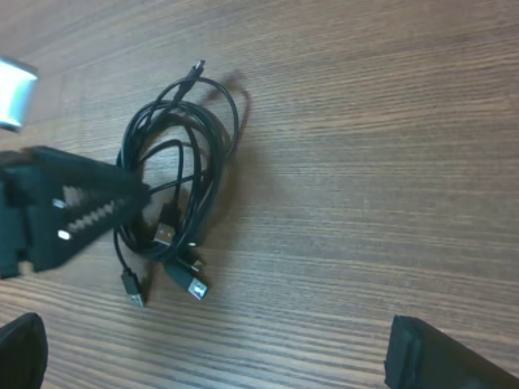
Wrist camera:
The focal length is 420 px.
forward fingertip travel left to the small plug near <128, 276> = 212 mm
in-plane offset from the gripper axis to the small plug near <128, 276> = 80 mm left; 144 mm down
